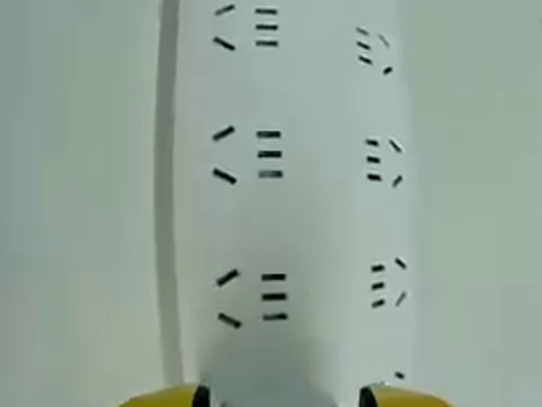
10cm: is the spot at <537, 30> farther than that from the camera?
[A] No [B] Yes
[B] Yes
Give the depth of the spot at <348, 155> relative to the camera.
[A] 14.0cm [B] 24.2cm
[A] 14.0cm
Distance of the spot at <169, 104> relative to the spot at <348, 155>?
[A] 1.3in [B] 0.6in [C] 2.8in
[C] 2.8in
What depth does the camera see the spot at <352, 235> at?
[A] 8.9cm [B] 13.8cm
[B] 13.8cm
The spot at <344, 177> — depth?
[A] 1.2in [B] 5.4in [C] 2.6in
[B] 5.4in
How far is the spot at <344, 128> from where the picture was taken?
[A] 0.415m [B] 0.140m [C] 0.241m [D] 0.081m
[B] 0.140m
